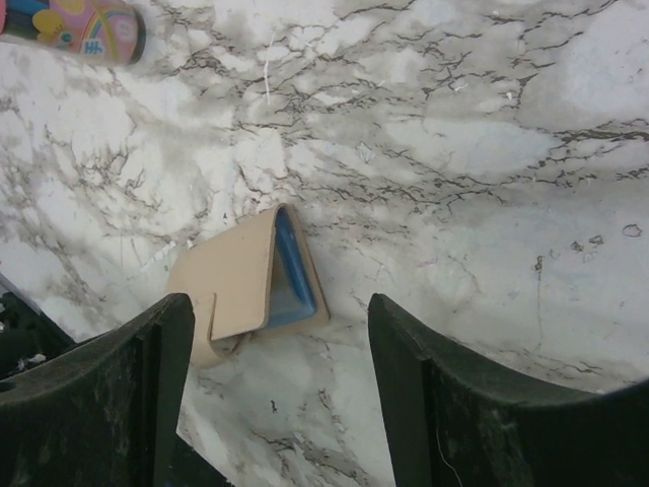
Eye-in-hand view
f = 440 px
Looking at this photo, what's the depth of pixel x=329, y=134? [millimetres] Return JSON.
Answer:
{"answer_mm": 244}
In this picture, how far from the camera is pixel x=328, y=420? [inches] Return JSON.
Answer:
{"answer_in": 10.9}
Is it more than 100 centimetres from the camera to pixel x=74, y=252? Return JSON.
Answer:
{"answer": false}
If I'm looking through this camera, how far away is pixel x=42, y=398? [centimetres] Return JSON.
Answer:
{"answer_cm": 6.1}
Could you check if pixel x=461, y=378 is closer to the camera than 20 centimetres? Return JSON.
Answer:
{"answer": true}
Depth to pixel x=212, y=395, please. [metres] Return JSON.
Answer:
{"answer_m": 0.339}
